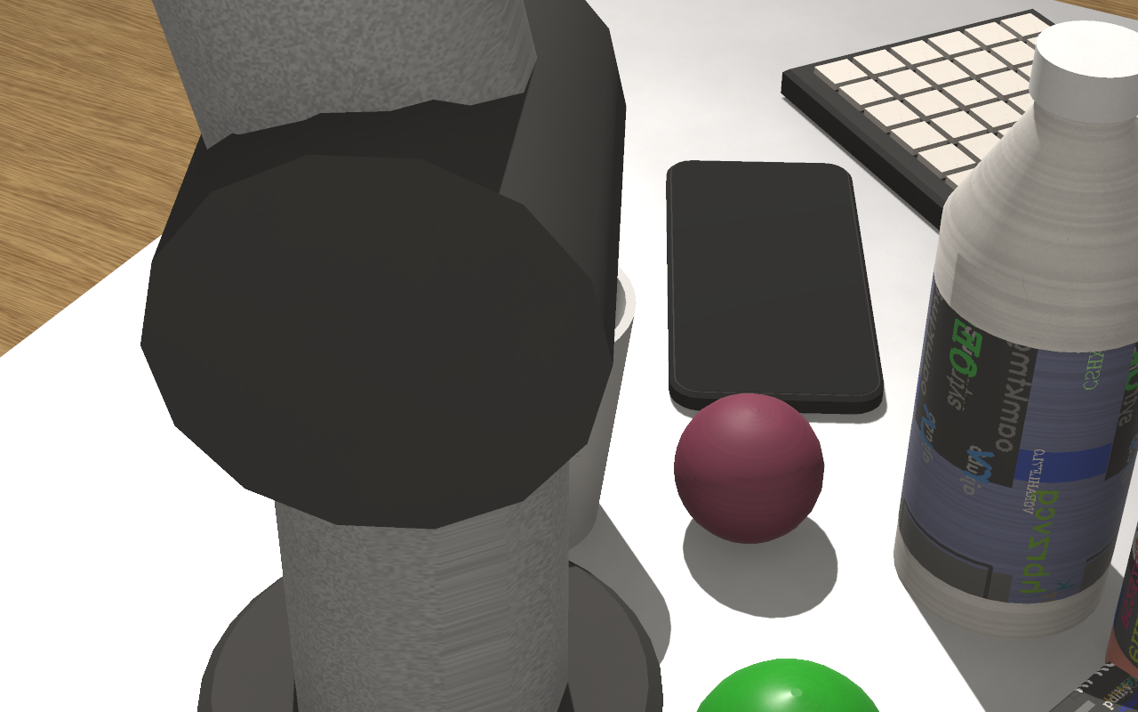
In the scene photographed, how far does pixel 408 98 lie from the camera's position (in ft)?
1.218

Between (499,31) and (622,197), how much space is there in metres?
0.384

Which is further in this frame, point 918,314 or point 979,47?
point 979,47

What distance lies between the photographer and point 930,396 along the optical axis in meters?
0.548

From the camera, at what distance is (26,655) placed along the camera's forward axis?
56.7cm

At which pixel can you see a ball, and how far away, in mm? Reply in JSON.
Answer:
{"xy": [749, 468], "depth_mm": 577}

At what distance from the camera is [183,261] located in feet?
1.226

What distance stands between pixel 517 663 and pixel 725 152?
0.364 metres

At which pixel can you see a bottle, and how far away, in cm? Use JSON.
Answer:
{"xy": [1032, 357], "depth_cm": 51.2}

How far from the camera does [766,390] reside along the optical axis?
0.654 meters

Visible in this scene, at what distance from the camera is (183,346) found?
0.386m

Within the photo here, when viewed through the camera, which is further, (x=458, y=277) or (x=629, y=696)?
(x=629, y=696)

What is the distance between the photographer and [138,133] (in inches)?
98.89

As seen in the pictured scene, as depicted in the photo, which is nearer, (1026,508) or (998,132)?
(1026,508)

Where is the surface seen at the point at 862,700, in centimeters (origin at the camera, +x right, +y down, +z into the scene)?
(7.4, 8.7, 49.0)

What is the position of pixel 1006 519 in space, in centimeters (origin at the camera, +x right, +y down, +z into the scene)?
(12.3, 4.6, 54.7)

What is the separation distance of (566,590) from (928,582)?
0.455 ft

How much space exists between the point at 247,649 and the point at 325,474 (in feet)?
0.437

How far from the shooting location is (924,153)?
0.759m
